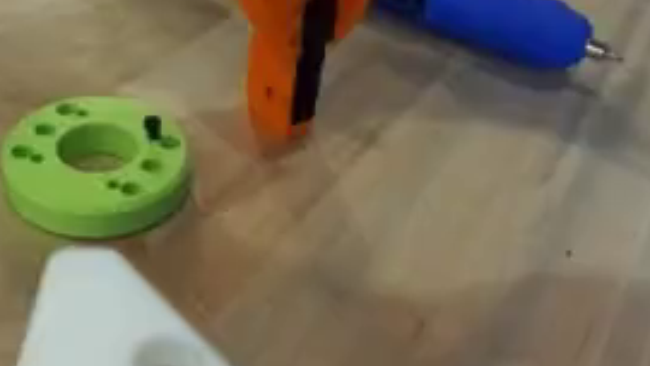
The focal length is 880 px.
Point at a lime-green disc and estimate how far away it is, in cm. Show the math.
Position in the image: (97, 152)
Opposite edges: (1, 167), (188, 167)
Size in the image = 188 - 1 = 187 px
Physical size ≈ 8.5 cm
Depth = focal length · physical size / size in the image = 880 · 8.5 / 187 = 40.0 cm
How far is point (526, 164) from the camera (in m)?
0.48
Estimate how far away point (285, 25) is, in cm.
42.9
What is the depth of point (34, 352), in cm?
13.3
